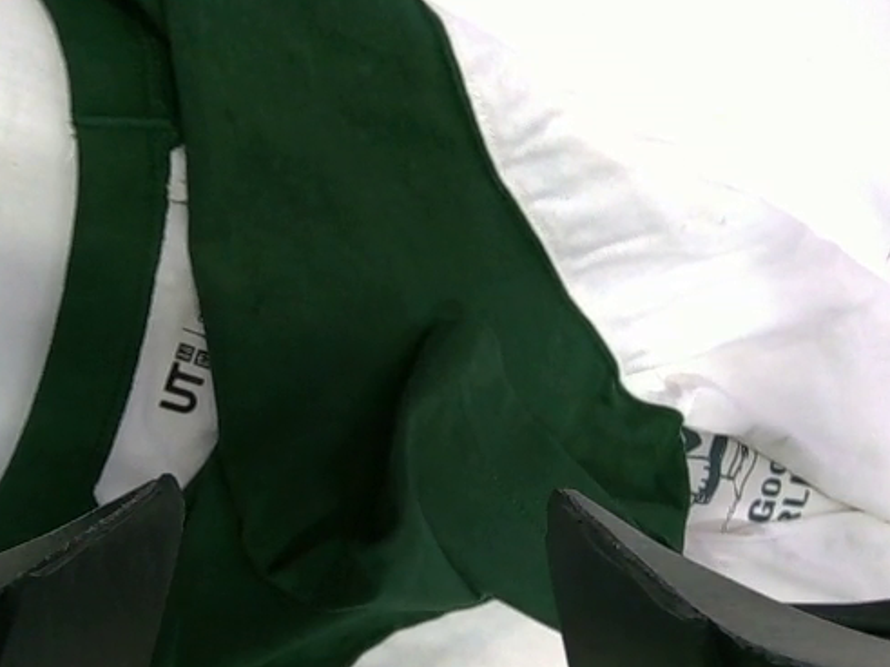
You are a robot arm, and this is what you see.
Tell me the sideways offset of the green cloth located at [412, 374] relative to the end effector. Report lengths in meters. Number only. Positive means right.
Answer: 0.012
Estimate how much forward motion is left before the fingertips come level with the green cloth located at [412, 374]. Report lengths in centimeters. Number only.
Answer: 8.0
